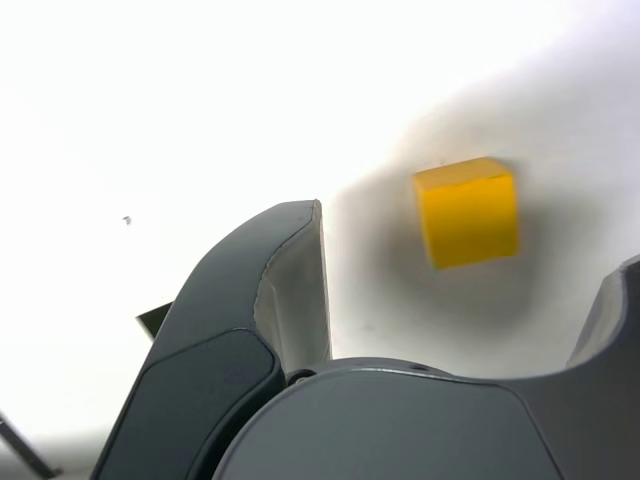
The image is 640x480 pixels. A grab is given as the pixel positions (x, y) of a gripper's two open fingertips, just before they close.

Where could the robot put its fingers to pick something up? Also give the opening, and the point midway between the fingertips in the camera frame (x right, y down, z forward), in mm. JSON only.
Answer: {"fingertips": [[396, 217], [520, 192]], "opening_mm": 64, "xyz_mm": [74, -18, 207]}

